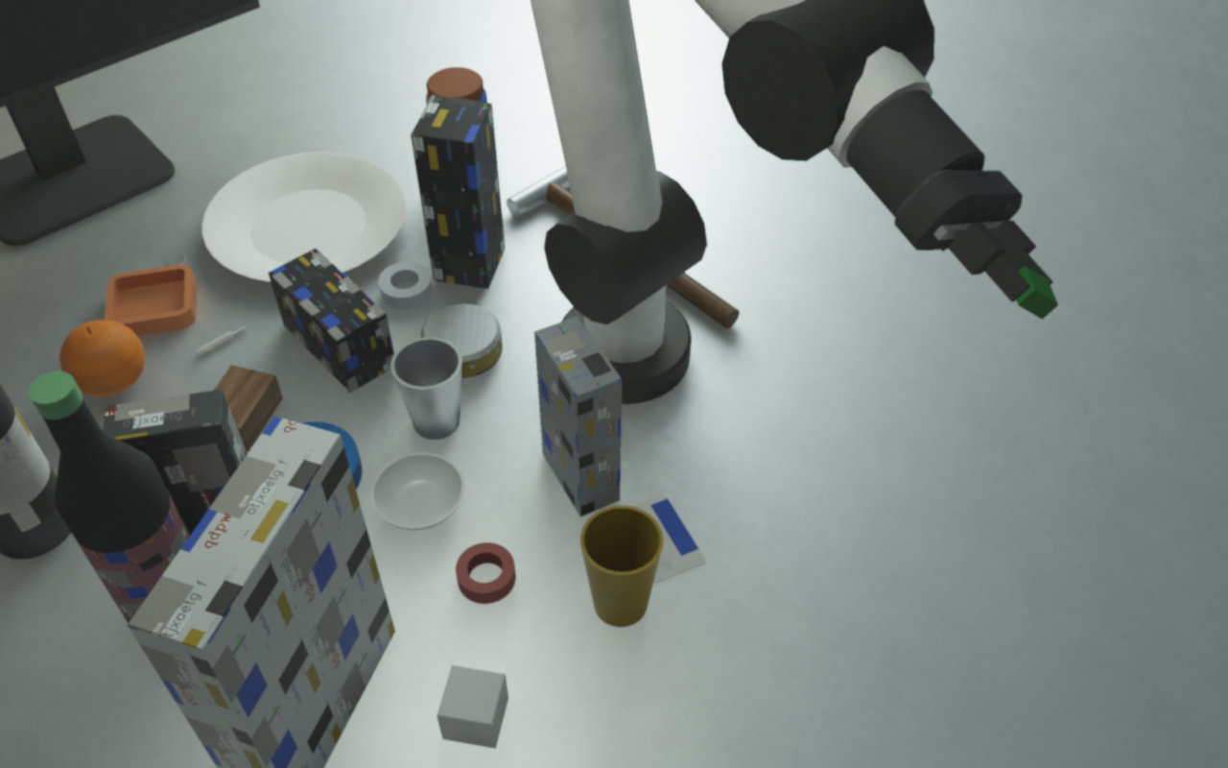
how far between the box at (460, 190) and the block at (473, 707)
Answer:
about 54.2 cm
Give the 3D distance separating the spot at pixel (767, 754) and the bottle at (108, 496).
Answer:
about 55.4 cm
Of the bottle at (108, 496) and the box at (460, 190), which sits deeper in the scene?
Answer:
the box
